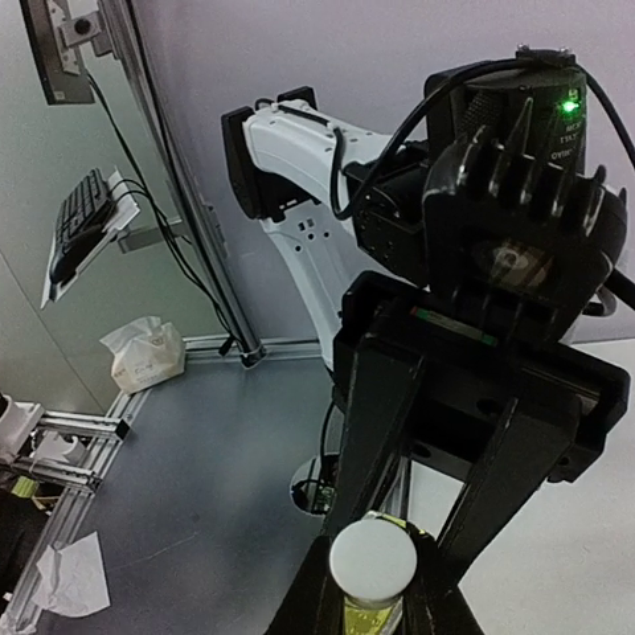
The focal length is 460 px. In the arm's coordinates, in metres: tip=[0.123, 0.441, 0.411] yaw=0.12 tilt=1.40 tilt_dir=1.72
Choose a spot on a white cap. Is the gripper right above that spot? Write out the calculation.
White cap: pixel (375, 554)
Spot straight below the gripper: (385, 546)
Error right in the picture ≈ 0.001 m
Error up in the picture ≈ -0.009 m
Picture right, in the arm's axes = (cos(yaw), sin(yaw)) = (cos(0.12), sin(0.12)) = (0.993, 0.120)
Picture up, in the arm's axes = (-sin(yaw), cos(yaw)) = (-0.120, 0.993)
Move = error right * picture right + error up * picture up = 0.001 * (0.993, 0.120) + (-0.009) * (-0.120, 0.993) = (0.002, -0.009) m
Target = tip + move = (0.123, 0.441) + (0.002, -0.009) = (0.125, 0.432) m
Length of the move = sqrt(0.002^2 + (-0.009)^2) = 0.009 m
Lined up (within 0.02 m)? 0.009 < 0.02, so yes
